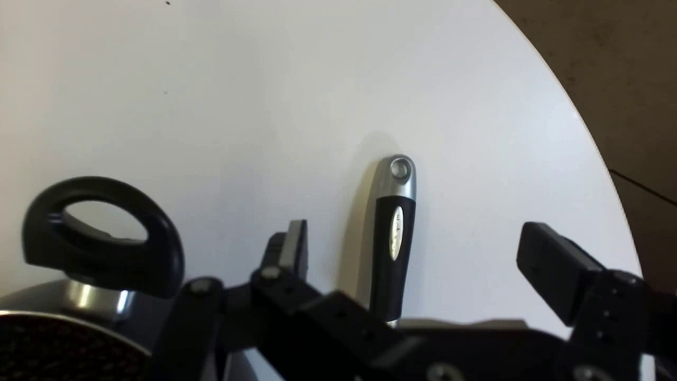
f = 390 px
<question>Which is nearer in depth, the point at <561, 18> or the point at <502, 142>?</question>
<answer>Should be the point at <502, 142>.</answer>
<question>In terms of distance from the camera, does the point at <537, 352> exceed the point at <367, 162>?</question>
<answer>no</answer>
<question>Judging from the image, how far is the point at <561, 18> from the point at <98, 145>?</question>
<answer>I get 1295 mm.</answer>
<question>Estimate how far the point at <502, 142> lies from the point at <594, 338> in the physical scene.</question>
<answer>256 mm or so.</answer>
